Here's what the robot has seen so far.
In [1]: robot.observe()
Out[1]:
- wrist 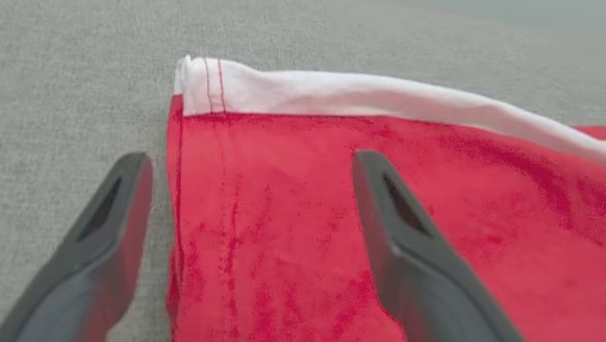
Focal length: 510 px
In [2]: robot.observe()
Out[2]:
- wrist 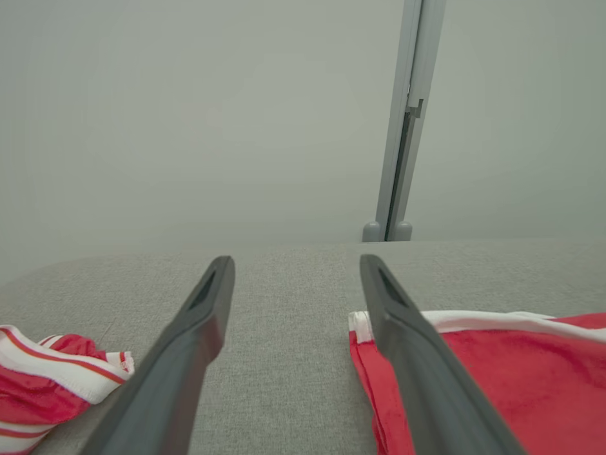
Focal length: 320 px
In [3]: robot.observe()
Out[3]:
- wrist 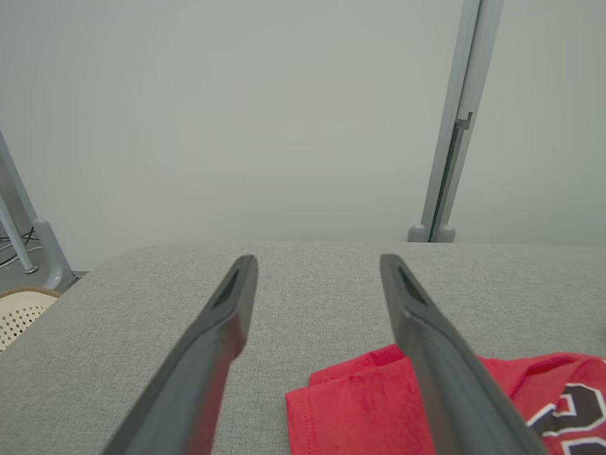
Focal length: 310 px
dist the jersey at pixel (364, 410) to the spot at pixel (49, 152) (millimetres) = 874
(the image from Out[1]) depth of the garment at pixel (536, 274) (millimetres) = 190
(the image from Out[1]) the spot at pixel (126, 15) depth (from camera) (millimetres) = 272
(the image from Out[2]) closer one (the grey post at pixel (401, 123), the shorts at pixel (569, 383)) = shorts
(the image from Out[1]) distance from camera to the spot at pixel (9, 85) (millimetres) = 204
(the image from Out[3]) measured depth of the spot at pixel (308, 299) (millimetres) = 327
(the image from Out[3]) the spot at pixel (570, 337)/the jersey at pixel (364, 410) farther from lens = spot at pixel (570, 337)
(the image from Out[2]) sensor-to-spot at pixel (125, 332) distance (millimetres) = 264
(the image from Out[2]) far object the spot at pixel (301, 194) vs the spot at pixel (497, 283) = spot at pixel (301, 194)
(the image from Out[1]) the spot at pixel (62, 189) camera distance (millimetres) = 173
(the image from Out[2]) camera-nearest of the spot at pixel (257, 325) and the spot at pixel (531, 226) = spot at pixel (257, 325)
